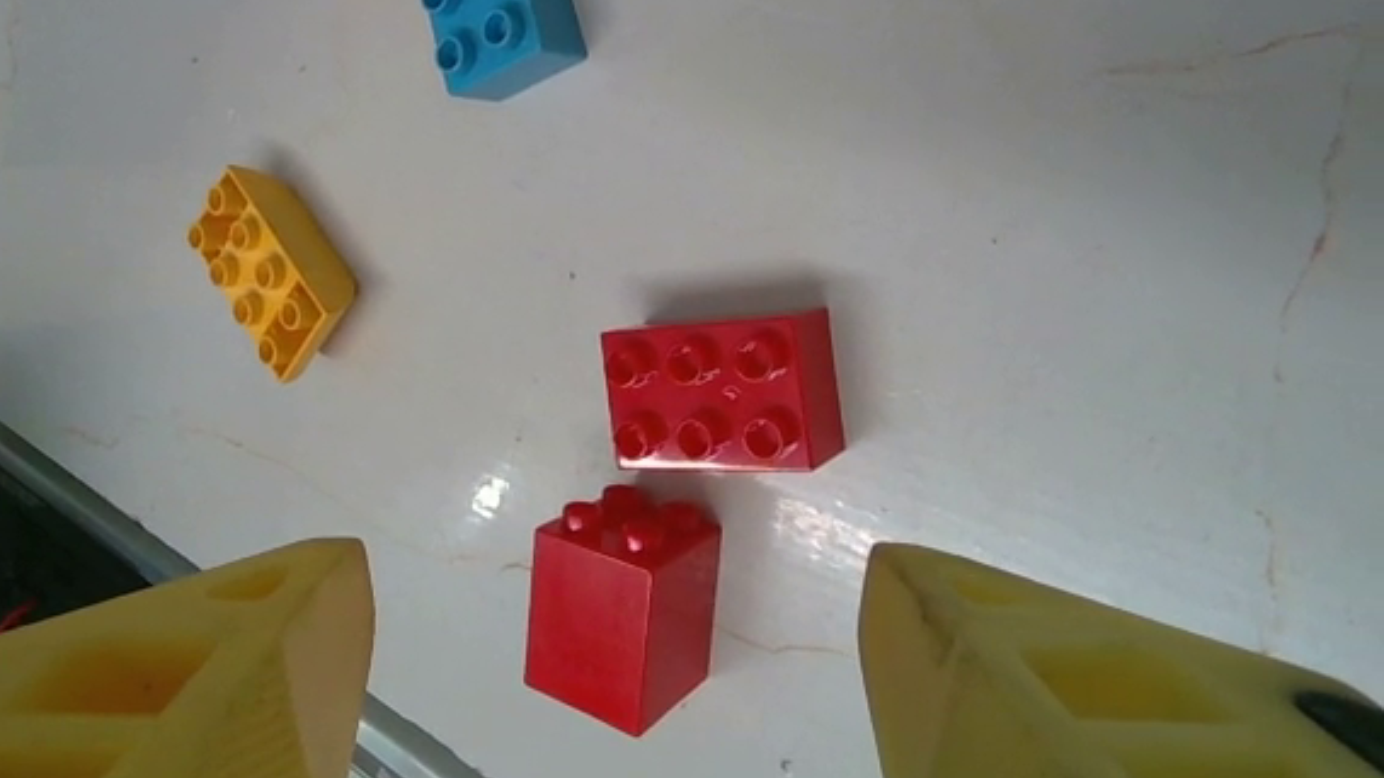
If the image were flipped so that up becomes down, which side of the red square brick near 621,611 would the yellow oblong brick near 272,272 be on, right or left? left
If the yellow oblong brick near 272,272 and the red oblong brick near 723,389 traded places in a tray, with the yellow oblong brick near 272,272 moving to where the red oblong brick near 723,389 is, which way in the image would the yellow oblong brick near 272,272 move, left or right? right
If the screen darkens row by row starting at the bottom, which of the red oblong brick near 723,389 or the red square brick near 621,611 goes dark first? the red square brick
